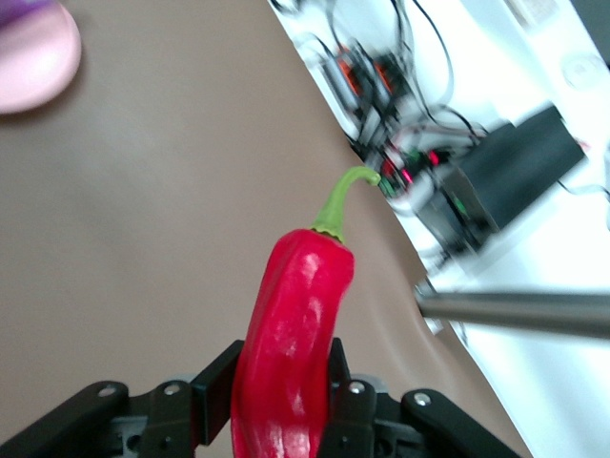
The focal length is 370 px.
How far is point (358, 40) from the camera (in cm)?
66.4
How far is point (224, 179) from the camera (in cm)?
53.8
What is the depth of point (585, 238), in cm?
71.7
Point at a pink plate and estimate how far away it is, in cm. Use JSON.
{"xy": [39, 43], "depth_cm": 48.3}
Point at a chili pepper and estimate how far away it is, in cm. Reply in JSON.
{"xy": [280, 382], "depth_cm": 12.0}
